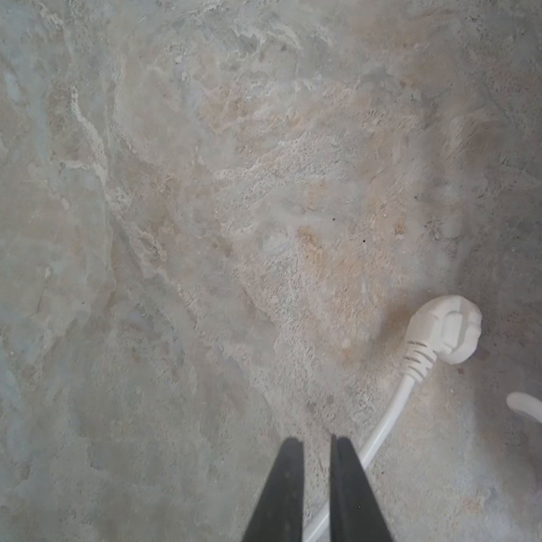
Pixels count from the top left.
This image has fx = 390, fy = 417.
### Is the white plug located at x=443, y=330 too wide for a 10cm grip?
No.

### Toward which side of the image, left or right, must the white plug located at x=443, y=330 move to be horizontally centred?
Left.

